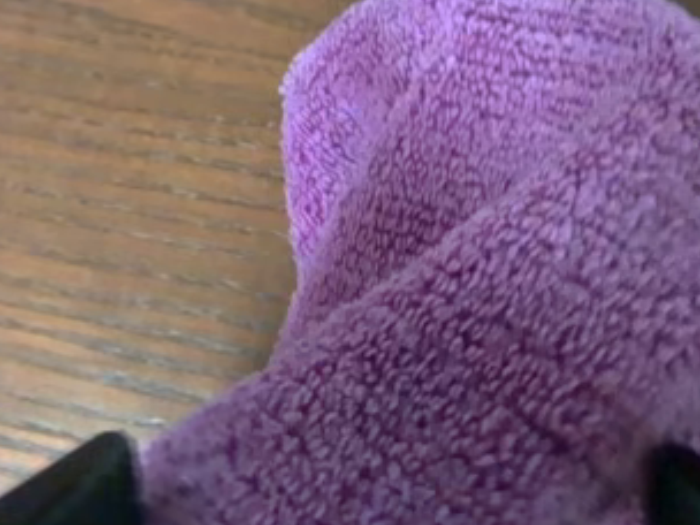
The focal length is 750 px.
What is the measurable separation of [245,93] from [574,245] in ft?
0.359

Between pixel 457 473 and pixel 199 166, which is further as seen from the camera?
pixel 199 166

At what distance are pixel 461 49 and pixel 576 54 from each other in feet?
0.065

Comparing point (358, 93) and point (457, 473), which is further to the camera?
point (358, 93)

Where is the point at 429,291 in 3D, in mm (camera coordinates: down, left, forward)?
(3, -10, 92)

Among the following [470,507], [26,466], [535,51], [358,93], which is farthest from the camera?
[26,466]

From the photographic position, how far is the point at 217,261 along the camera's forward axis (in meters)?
0.176

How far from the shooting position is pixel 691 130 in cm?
9.5

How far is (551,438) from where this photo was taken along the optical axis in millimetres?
86

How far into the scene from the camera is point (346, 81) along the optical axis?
0.462 ft

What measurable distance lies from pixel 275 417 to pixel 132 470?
0.067ft

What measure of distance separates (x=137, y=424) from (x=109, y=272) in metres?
0.035

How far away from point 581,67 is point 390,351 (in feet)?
0.176

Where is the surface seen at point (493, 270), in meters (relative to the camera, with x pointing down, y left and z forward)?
(0.001, -0.018, 0.091)

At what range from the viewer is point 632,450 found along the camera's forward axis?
0.087 metres

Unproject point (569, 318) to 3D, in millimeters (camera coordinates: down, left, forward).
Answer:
(7, -27, 89)

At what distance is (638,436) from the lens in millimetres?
87

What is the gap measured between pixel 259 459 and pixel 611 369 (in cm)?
4.3

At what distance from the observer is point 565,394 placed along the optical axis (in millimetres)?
87

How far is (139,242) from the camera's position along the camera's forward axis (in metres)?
0.177

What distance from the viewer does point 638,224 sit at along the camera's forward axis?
0.092 m

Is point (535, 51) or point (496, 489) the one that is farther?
point (535, 51)

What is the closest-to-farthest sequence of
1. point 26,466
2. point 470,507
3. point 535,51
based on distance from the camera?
point 470,507, point 535,51, point 26,466
